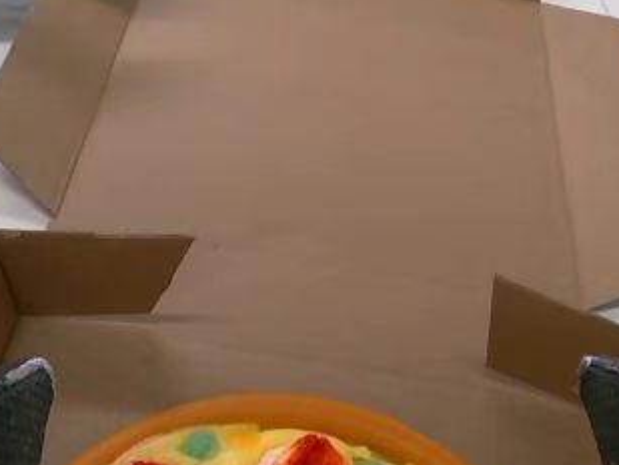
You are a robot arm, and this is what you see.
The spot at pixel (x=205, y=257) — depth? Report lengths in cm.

Roughly 30.0 cm

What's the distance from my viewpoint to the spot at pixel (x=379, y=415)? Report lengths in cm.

Roughly 24.9 cm

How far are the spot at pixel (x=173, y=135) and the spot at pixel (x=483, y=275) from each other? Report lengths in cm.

Roughly 14.3 cm

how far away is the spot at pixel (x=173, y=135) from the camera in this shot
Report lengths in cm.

Roughly 34.2 cm

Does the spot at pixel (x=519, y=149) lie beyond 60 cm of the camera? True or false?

False

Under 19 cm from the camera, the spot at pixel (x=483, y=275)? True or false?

False

